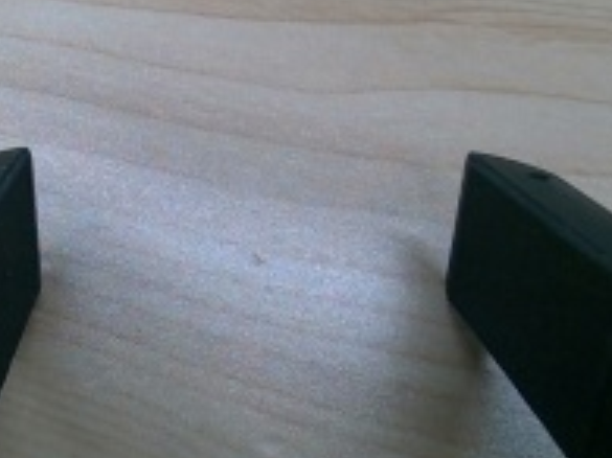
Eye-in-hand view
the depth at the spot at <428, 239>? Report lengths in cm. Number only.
11.5
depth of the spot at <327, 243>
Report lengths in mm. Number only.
112
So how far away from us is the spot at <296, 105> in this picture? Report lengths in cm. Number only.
12.2
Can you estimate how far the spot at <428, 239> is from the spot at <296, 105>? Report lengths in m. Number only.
0.032
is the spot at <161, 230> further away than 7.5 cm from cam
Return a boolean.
true
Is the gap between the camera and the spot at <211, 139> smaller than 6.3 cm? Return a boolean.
false
